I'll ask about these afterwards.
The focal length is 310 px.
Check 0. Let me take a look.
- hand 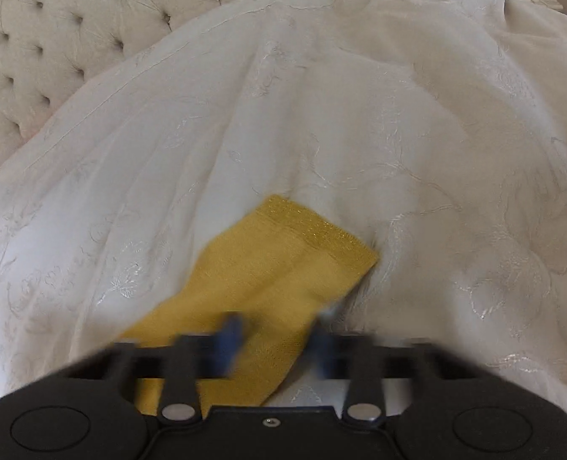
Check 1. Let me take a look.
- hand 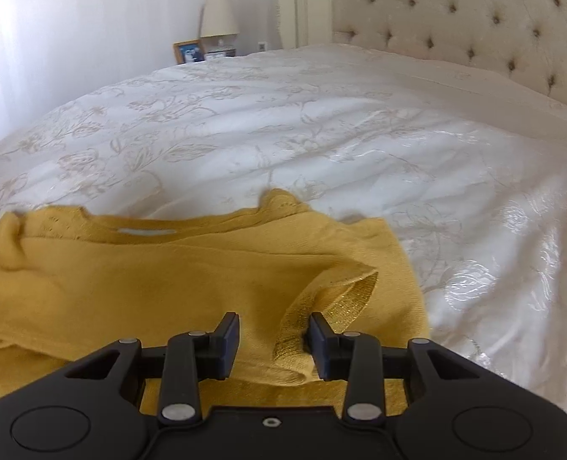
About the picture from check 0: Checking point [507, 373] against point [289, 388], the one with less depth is point [507, 373].
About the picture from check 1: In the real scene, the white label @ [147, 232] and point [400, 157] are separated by 287 mm, point to point.
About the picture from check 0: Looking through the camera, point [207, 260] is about 176 mm away.
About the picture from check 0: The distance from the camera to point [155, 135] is 308 mm.
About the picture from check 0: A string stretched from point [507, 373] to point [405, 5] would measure 398 mm.
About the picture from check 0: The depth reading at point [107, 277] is 208 mm.
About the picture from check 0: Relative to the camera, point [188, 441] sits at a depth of 46 mm.
